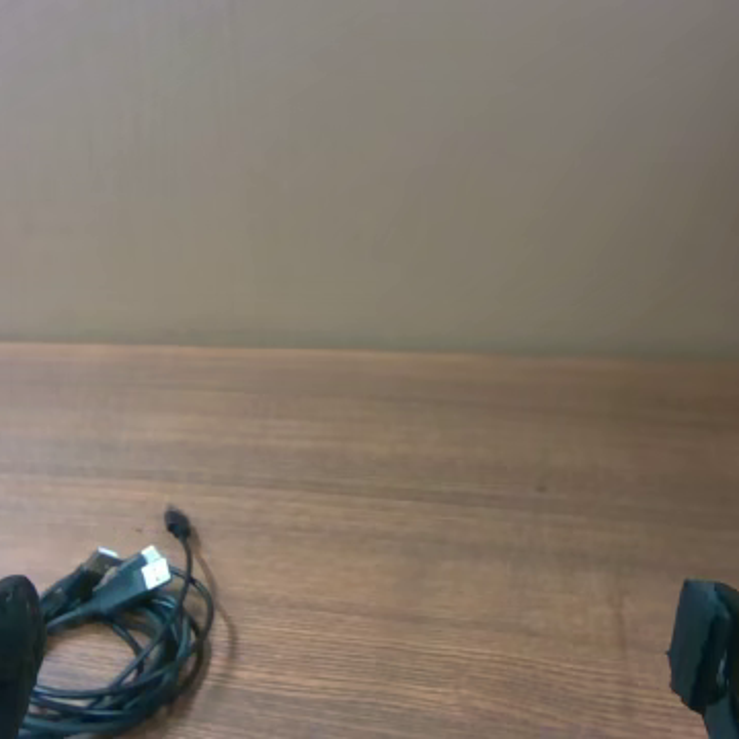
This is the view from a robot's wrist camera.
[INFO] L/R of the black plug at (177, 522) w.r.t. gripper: left
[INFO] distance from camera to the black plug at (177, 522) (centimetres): 39.5
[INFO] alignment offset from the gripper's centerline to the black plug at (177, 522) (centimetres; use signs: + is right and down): (-11.6, 17.7)
